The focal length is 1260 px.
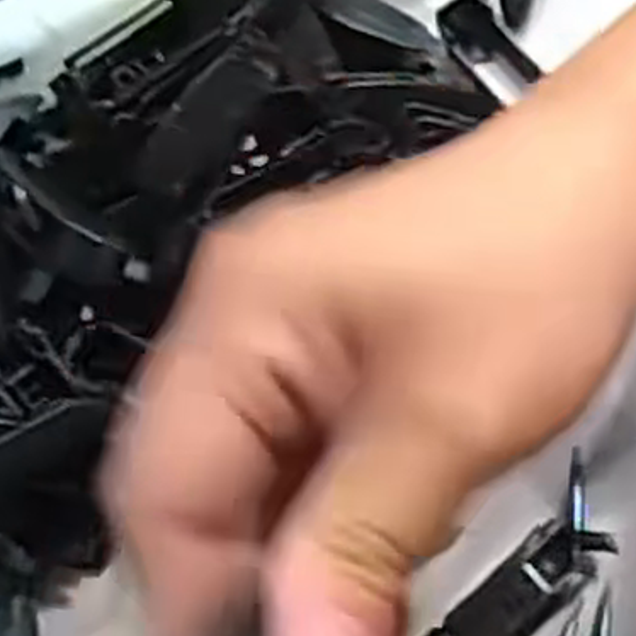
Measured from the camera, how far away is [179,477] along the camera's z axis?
19.4 cm

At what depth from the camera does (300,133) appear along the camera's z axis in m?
0.333

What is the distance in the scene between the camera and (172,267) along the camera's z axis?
31.8 cm

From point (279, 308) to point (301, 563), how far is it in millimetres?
39

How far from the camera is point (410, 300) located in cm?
19.3

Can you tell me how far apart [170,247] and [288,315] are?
0.435ft

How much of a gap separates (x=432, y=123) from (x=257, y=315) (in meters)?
0.156

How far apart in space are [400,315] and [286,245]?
0.072 ft

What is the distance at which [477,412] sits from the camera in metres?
0.192

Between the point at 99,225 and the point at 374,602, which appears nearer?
the point at 374,602

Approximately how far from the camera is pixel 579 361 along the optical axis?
196mm

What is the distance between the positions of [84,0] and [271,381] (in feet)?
0.647

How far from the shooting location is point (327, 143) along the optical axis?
13.06 inches

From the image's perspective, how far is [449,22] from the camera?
36.6 cm

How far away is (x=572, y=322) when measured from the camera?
0.196 m

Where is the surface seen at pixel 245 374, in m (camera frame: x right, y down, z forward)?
(-0.011, 0.009, 0.192)

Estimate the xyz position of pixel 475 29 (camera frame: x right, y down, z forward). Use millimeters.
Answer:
(46, -85, 363)

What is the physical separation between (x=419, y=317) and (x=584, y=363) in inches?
1.08

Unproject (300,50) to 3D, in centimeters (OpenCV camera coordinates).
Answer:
(-0.5, -7.5, 35.0)
